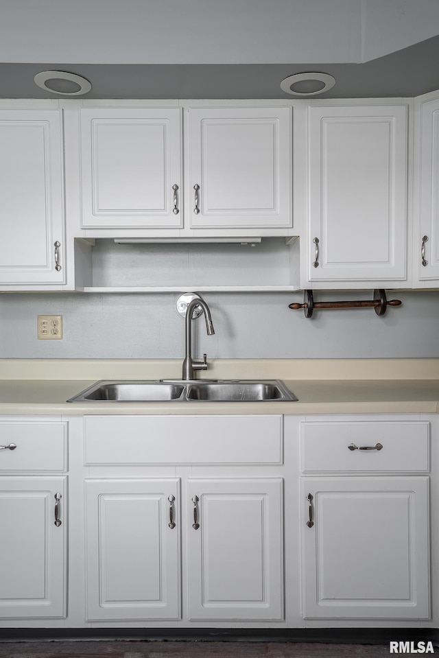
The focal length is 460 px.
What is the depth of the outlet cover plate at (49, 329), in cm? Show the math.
Endpoints: (36, 327), (62, 327)
True span ~ 12.5 cm
Apparent span = 62 - 36 = 26 px
Distance = focal length * true span / apparent span = 460 * 12.5 / 26 = 221.2 cm
